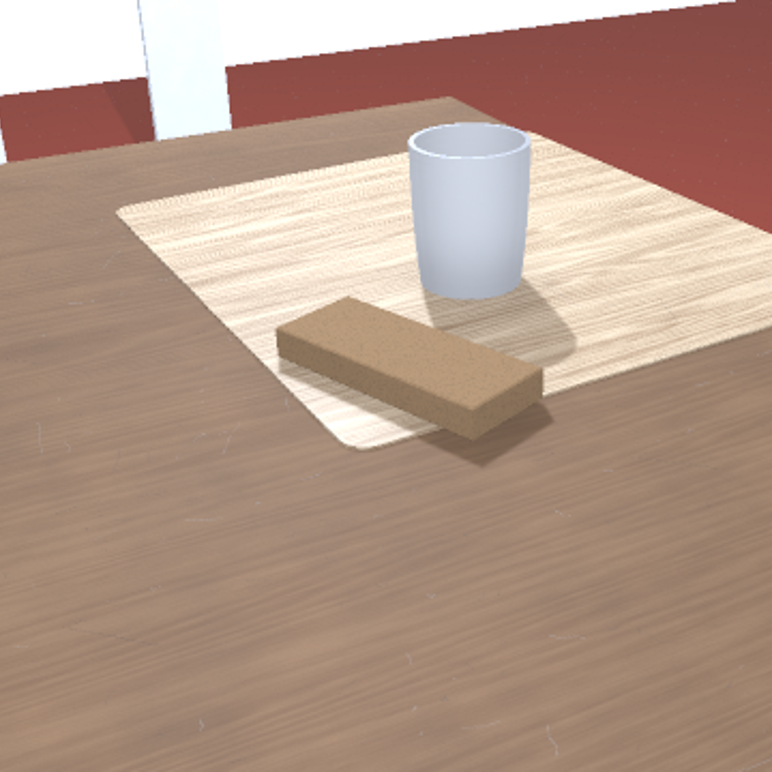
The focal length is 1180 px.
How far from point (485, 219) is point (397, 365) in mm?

111 millimeters

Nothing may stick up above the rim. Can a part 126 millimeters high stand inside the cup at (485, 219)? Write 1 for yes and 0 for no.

0

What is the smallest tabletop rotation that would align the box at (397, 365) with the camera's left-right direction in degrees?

44°

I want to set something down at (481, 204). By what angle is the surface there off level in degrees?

88°

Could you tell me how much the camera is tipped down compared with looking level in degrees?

28°

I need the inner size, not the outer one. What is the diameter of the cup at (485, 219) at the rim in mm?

56 millimeters

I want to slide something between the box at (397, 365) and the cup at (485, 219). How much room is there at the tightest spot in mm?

52 millimeters

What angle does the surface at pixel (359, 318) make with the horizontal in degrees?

0°

